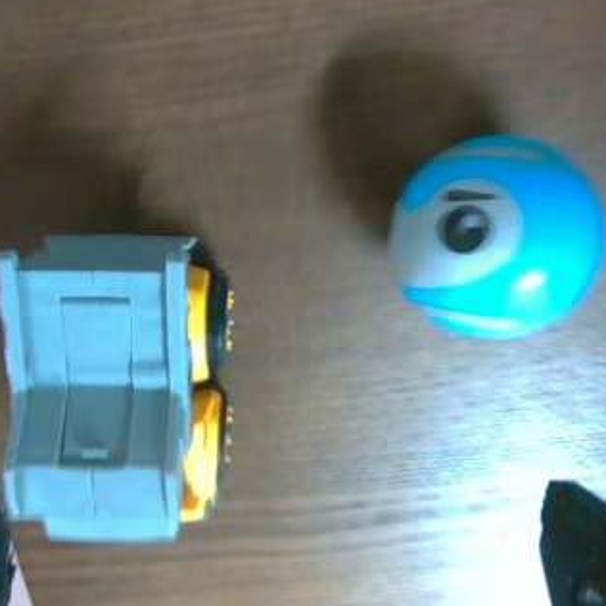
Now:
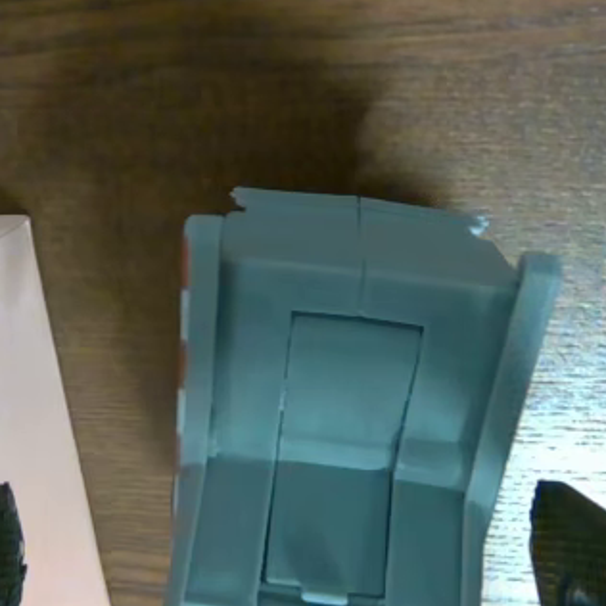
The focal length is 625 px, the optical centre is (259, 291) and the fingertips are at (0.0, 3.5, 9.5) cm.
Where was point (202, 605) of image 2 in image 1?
[27, 465]
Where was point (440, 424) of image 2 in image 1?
[150, 353]
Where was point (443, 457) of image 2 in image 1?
[156, 371]
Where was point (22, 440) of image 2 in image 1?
out of view
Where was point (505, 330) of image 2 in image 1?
[165, 295]
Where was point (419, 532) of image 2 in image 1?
[146, 413]
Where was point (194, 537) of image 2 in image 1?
[21, 430]
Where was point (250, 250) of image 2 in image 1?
[32, 267]
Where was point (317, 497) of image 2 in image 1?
[91, 403]
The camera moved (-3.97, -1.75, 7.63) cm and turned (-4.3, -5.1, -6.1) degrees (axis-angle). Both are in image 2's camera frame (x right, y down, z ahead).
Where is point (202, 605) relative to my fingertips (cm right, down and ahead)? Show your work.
In image 1: (27, 465)
Lens distortion: small
Corrected for the turn = (27, 465) rotated by (4.3, 5.1, 6.1) degrees = (78, 390)
Parallax in y = 390 - 605 = -215 px
Pixels from centre = 390 - 291 = 99 px
Depth = (focal length × move down - pixels from centre × move ahead) / parallax = (625 × (-1.75) - 99 × 7.63) / (-215) = (-1093.75 - 755.37) / (-215) = -1849.12 / (-215) = 8.6 cm
Right of the camera = (x - centre x) × depth / focal length = (202 - 259) × 8.6 / 625 = -0.8 cm
Down from the camera = (y - centre y) × depth / focal length = (605 - 291) × 8.6 / 625 = 4.3 cm
Offset = (right, down, depth) - fingertips = (-0.8, 4.3, 8.6) - (0.0, 3.5, 9.5) = (-0.8, 0.8, -0.9) cm
Between the fingers? yes
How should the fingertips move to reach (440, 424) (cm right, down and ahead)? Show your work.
In image 1: (150, 353)
Lens distortion: small
Corrected for the turn = (150, 353) rotated by (4.3, 5.1, 6.1) degrees = (203, 297)
Parallax in x = 203 - 440 = -237 px
Pixels from centre = 203 - 259 = -56 px
Depth = (focal length × move right - pixels from centre × move ahead) / parallax = (625 × (-3.97) - (-56) × 7.63) / (-237) = (-2481.25 - (-427.28)) / (-237) = -2053.97 / (-237) = 8.7 cm
Right of the camera = (x - centre x) × depth / focal length = (440 - 259) × 8.7 / 625 = 2.5 cm
Down from the camera = (y - centre y) × depth / focal length = (424 - 291) × 8.7 / 625 = 1.9 cm
Offset = (right, down, depth) - fingertips = (2.5, 1.9, 8.7) - (0.0, 3.5, 9.5) = (2.5, -1.6, -0.8) cm
Between the fingers? no
